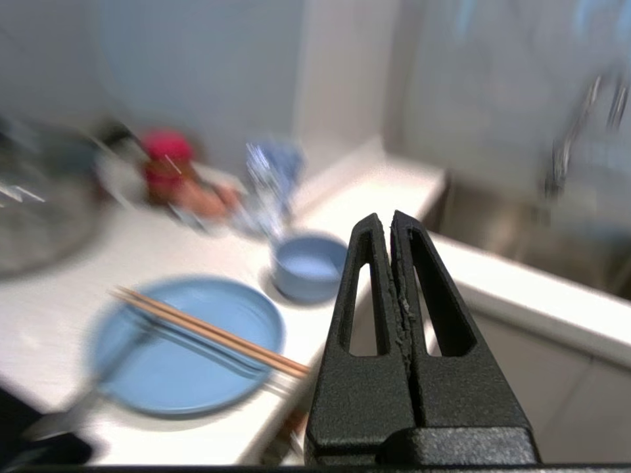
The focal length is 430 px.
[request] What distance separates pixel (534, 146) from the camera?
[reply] Somewhere near 1101 mm.
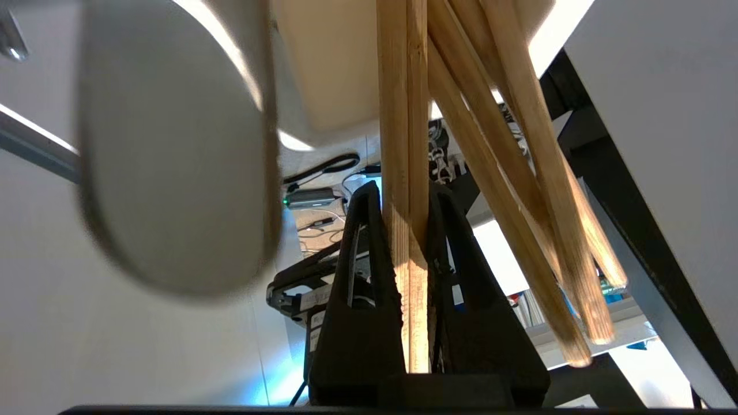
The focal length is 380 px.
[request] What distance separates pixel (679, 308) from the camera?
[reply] Somewhere near 191 mm.
